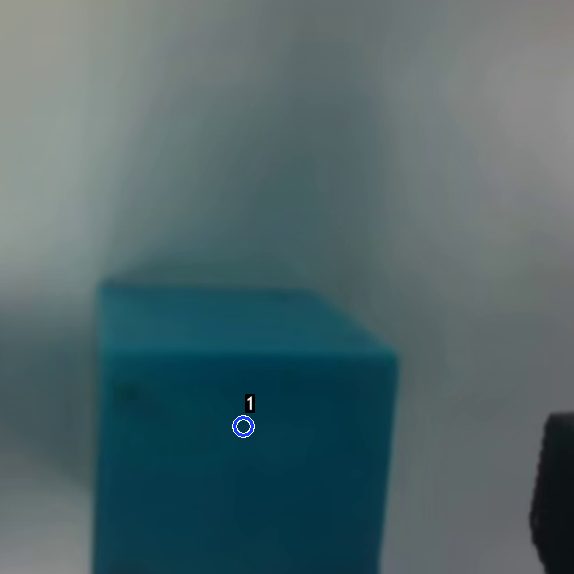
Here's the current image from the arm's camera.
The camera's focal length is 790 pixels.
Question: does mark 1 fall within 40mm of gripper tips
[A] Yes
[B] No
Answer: [A] Yes

